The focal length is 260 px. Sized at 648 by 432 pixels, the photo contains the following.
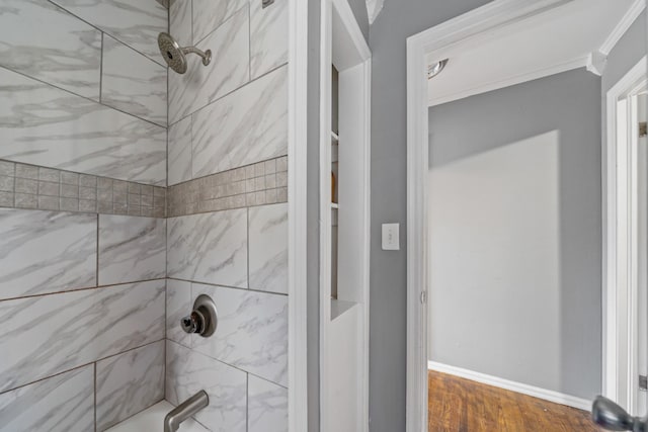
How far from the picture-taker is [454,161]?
2.28m

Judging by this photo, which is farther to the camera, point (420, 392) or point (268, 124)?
point (420, 392)

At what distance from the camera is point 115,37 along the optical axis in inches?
41.5

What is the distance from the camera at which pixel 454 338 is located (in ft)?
7.33

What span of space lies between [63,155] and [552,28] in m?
2.50

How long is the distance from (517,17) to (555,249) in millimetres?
1656

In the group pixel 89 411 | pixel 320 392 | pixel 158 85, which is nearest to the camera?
pixel 320 392

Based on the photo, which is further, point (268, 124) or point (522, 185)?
point (522, 185)

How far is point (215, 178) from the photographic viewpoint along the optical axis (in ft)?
3.29

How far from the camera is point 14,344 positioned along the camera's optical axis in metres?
0.79

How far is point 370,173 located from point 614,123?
63.4 inches

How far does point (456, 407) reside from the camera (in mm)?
1827

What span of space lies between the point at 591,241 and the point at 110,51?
2858 millimetres

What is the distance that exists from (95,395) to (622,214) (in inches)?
107

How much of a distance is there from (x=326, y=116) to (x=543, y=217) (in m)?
2.00

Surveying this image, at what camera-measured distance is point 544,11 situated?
886 millimetres

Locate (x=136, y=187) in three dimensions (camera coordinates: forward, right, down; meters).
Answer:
(1.11, -0.79, -0.12)

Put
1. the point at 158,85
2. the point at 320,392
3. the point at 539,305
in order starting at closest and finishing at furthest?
the point at 320,392 → the point at 158,85 → the point at 539,305

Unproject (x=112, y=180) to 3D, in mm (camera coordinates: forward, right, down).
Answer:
(1029, -827, -139)

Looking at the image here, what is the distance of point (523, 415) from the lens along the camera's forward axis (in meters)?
1.75

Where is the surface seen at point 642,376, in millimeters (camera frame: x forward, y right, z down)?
(1394, 1689, 854)

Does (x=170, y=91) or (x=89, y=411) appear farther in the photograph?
(x=170, y=91)

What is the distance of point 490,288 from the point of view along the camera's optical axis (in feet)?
6.85
